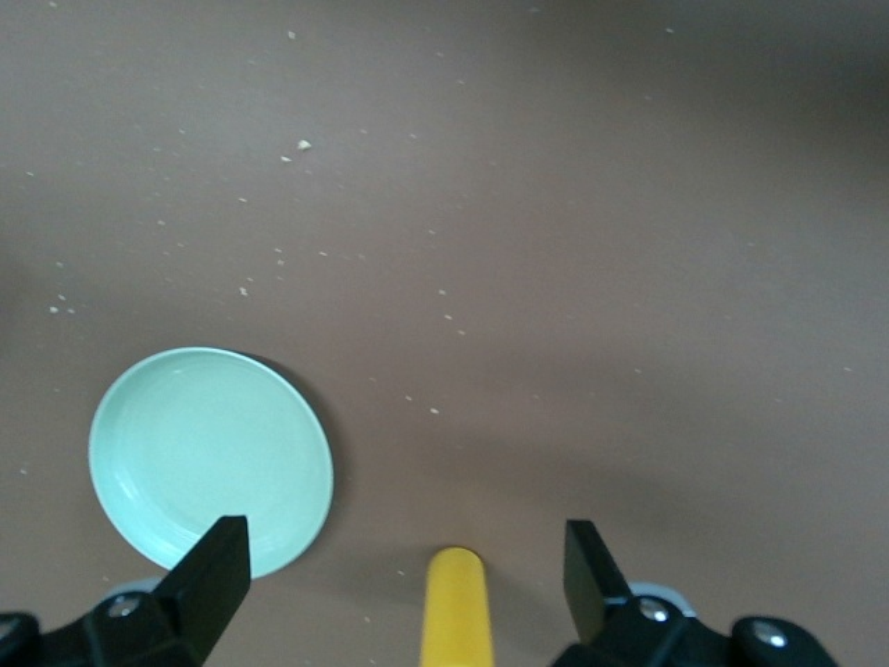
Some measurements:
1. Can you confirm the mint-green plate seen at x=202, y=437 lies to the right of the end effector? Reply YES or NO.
NO
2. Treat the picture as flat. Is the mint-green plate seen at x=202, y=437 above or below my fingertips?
The mint-green plate seen at x=202, y=437 appears above the fingertips in the picture.
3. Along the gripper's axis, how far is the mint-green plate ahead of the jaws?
27.8cm ahead.
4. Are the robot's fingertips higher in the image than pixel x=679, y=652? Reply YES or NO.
YES.
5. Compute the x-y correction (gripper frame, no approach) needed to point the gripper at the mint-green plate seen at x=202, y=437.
Move 19.1cm left and 5.6cm down.
